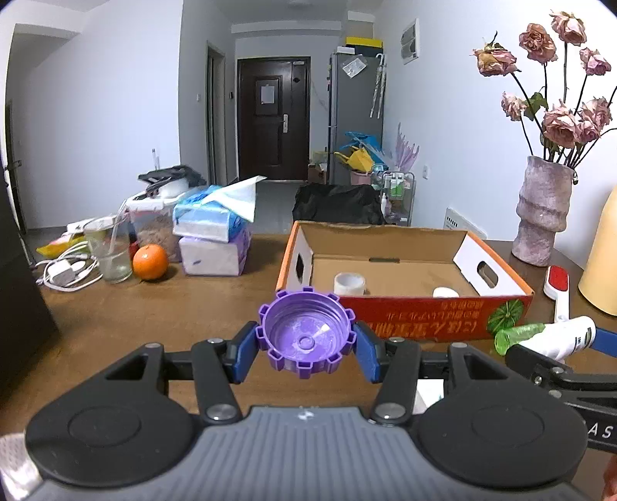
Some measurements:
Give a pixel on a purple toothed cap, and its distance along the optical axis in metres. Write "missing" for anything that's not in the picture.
(304, 335), 0.16 meters

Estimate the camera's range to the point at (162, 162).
around 2.42 meters

